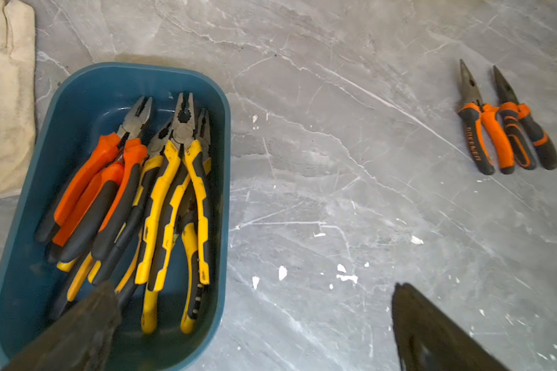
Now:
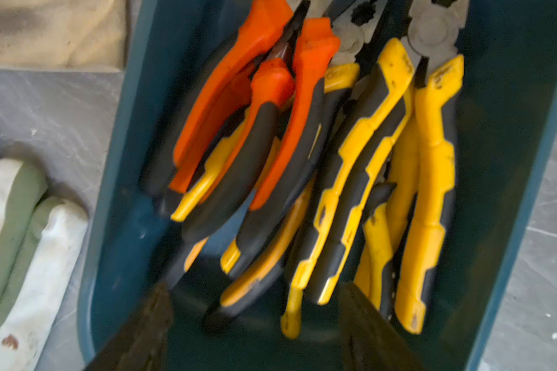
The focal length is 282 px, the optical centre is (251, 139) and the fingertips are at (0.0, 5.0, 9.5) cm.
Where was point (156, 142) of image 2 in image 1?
[44, 214]
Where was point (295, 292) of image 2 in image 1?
[147, 296]
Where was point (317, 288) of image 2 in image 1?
[153, 279]
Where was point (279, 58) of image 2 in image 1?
[116, 160]
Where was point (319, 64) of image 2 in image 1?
[133, 157]
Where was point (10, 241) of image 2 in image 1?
out of view
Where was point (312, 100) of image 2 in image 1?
[131, 173]
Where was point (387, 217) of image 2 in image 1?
[193, 229]
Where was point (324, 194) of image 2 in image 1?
[146, 220]
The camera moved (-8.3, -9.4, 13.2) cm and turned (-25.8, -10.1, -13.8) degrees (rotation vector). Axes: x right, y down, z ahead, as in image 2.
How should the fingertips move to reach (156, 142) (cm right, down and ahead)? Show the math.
Same point in image 1: (44, 214)
Lens distortion: small, but non-square pixels can throw off triangulation
Estimated depth ≈ 13.2 cm
Right of the camera = (x - centre x) * depth / focal length = (156 - 251) * 13.2 / 282 = -4.4 cm
Down from the camera = (y - centre y) * depth / focal length = (142 - 139) * 13.2 / 282 = 0.1 cm
From the fingertips = (right, down, depth) - fingertips = (-4.4, 0.1, 13.2) - (0.0, 5.0, 9.5) = (-4.4, -4.9, 3.7) cm
Would closing now pinch that exact spot? no
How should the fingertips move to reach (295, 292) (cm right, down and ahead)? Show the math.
Same point in image 1: (147, 296)
Lens distortion: small
Corrected for the turn = (147, 296) rotated by (25.8, 10.1, 13.8) degrees = (194, 134)
Disparity in y = 134 - 292 = -158 px
Pixels from centre = 134 - 139 = -5 px
Depth = (focal length * move down - pixels from centre * move ahead) / disparity = (282 * (-9.4) - (-5) * 13.2) / (-158) = (-2650.8 - (-66)) / (-158) = -2584.8 / (-158) = 16.4 cm
Right of the camera ≈ 2.5 cm
Down from the camera ≈ 8.4 cm
From the fingertips = (right, down, depth) - fingertips = (2.5, 8.4, 16.4) - (0.0, 5.0, 9.5) = (2.5, 3.4, 6.9) cm
Would closing now pinch that exact spot? no
